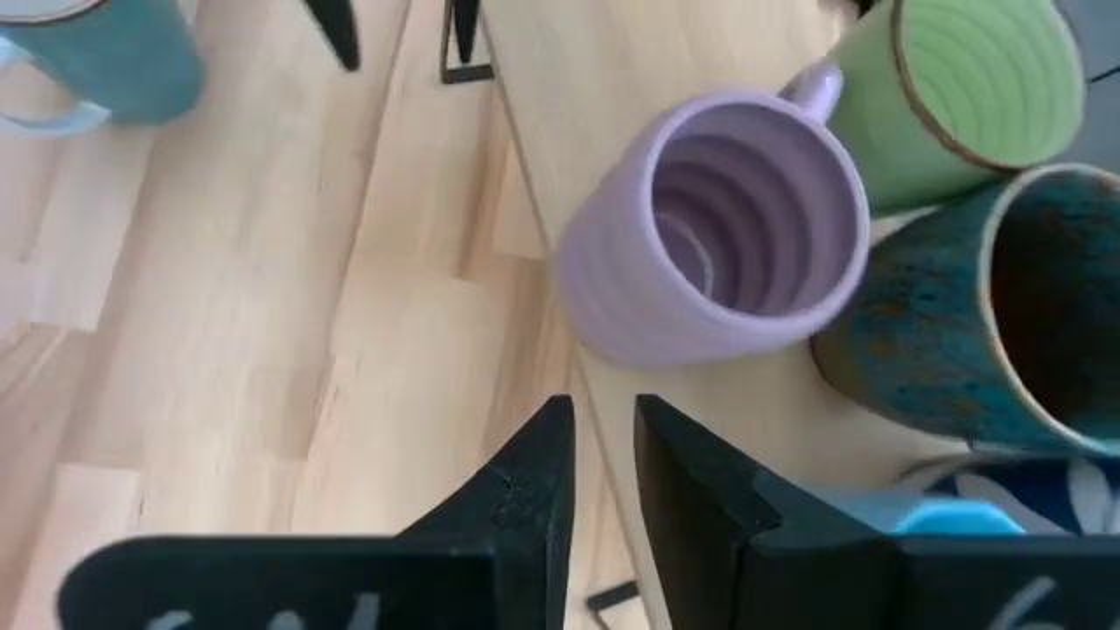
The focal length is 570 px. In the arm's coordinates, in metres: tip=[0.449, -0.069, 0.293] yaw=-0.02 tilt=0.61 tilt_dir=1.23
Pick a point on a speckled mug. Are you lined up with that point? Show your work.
Speckled mug: at (970, 343)
Where the gripper would land if lowered straight down: (476, 433)
Error right in the picture ~ 0.134 m
Error up in the picture ~ 0.027 m
Picture right, in the arm's axes = (cos(yaw), sin(yaw)) = (cos(-0.02), sin(-0.02)) = (1.000, -0.020)
Picture up, in the arm's axes = (-sin(yaw), cos(yaw)) = (0.020, 1.000)
Move = error right * picture right + error up * picture up = 0.134 * (1.000, -0.020) + 0.027 * (0.020, 1.000) = (0.135, 0.024) m
Goal = tip + move = (0.449, -0.069) + (0.135, 0.024) = (0.584, -0.045) m
Length of the move = sqrt(0.135**2 + 0.024**2) = 0.137 m
Lined up (within 0.02 m)? 0.137 >= 0.02, so no
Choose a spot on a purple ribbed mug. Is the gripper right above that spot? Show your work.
Purple ribbed mug: at (709, 263)
Where the gripper would land if lowered straight down: (476, 433)
Error right in the picture ~ 0.085 m
Error up in the picture ~ 0.073 m
Picture right, in the arm's axes = (cos(yaw), sin(yaw)) = (cos(-0.02), sin(-0.02)) = (1.000, -0.020)
Picture up, in the arm's axes = (-sin(yaw), cos(yaw)) = (0.020, 1.000)
Move = error right * picture right + error up * picture up = 0.085 * (1.000, -0.020) + 0.073 * (0.020, 1.000) = (0.086, 0.071) m
Goal = tip + move = (0.449, -0.069) + (0.086, 0.071) = (0.535, 0.002) m
Length of the move = sqrt(0.086**2 + 0.071**2) = 0.112 m
Lined up (within 0.02 m)? 0.112 >= 0.02, so no
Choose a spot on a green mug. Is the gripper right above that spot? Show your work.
Green mug: at (963, 102)
Where the gripper would land if lowered straight down: (476, 433)
Error right in the picture ~ 0.156 m
Error up in the picture ~ 0.120 m
Picture right, in the arm's axes = (cos(yaw), sin(yaw)) = (cos(-0.02), sin(-0.02)) = (1.000, -0.020)
Picture up, in the arm's axes = (-sin(yaw), cos(yaw)) = (0.020, 1.000)
Move = error right * picture right + error up * picture up = 0.156 * (1.000, -0.020) + 0.120 * (0.020, 1.000) = (0.158, 0.117) m
Goal = tip + move = (0.449, -0.069) + (0.158, 0.117) = (0.607, 0.048) m
Length of the move = sqrt(0.158**2 + 0.117**2) = 0.197 m
Lined up (within 0.02 m)? 0.197 >= 0.02, so no
